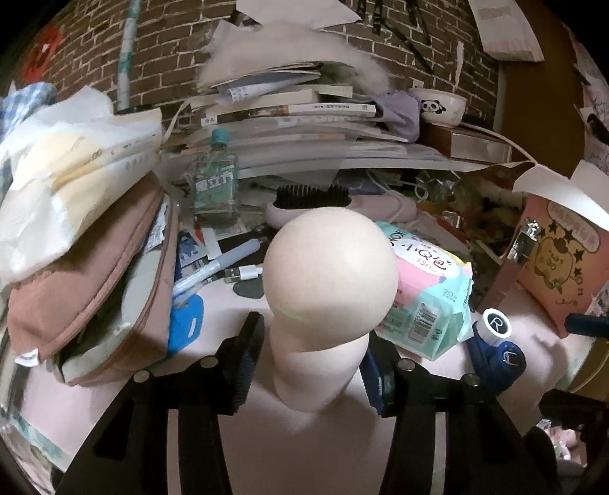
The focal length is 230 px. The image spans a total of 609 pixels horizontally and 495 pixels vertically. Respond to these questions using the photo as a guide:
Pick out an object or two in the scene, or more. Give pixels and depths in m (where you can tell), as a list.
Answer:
- cable (243, 272)
- hairbrush (316, 198): 0.239 m
- green bottle (215, 183): 0.232 m
- pink pouch (95, 274)

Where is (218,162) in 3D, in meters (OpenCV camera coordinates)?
(-0.096, -0.108, 0.233)

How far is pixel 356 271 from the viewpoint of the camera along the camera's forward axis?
0.177ft

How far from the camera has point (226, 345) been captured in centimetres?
8.7

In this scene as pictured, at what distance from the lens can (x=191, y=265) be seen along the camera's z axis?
0.615 feet

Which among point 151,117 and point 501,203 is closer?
point 151,117

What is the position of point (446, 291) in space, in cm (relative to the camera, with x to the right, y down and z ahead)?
(7.8, 1.7, 11.0)

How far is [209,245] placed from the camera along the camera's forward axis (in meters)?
0.215

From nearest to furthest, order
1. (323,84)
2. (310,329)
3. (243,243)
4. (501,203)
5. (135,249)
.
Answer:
1. (310,329)
2. (135,249)
3. (243,243)
4. (323,84)
5. (501,203)

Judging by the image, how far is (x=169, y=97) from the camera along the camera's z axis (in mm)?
431

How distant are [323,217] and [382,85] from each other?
0.438 m

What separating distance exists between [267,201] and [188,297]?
0.178m

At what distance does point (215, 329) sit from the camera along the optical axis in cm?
14.3

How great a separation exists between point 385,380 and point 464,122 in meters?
0.535

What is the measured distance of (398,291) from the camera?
0.398 ft

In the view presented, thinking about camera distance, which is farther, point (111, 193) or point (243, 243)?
point (243, 243)

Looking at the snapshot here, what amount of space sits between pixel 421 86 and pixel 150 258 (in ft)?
2.469

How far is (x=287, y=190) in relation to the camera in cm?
23.9
